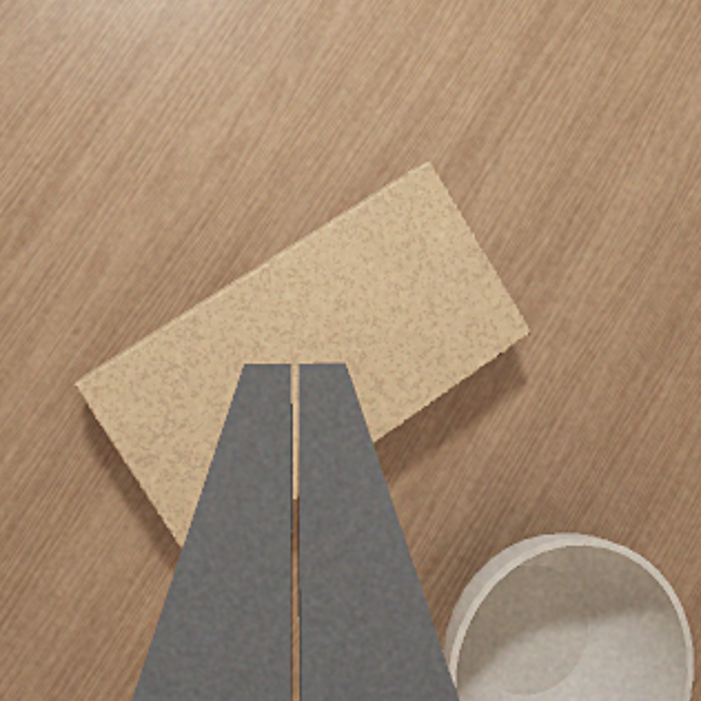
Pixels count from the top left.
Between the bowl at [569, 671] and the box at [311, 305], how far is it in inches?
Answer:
8.1
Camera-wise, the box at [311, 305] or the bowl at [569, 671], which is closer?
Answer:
box
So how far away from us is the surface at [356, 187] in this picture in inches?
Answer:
12.3
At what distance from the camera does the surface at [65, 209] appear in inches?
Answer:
11.2
